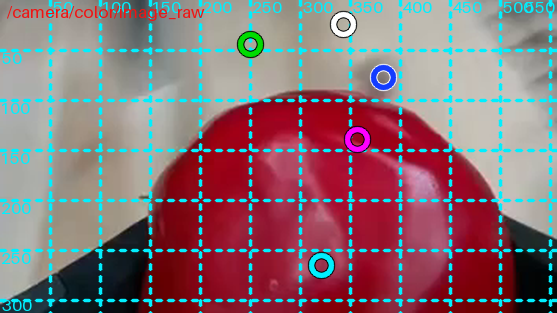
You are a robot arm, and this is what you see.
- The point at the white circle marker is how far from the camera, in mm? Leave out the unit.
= 322
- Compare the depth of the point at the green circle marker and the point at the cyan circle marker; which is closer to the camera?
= point at the cyan circle marker
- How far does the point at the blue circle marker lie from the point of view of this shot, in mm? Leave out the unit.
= 293
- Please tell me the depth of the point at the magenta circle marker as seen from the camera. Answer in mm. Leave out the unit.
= 75
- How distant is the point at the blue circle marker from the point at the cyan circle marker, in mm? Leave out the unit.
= 240
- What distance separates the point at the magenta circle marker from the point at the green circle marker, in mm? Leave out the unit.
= 252
